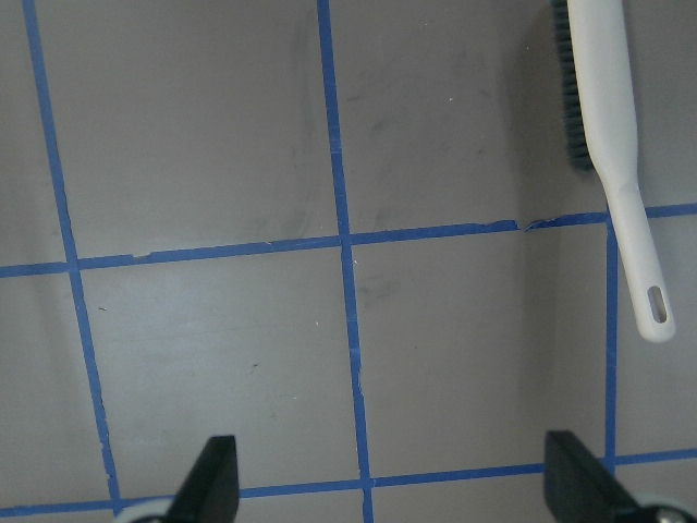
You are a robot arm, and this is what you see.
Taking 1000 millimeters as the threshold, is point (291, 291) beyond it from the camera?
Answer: No
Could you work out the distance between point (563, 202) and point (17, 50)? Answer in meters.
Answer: 0.478 meters
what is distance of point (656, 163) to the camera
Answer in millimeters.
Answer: 434 millimeters
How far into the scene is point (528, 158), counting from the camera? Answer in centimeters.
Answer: 43.3 centimeters
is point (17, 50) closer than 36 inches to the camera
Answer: Yes
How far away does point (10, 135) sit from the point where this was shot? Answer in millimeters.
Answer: 428 millimeters
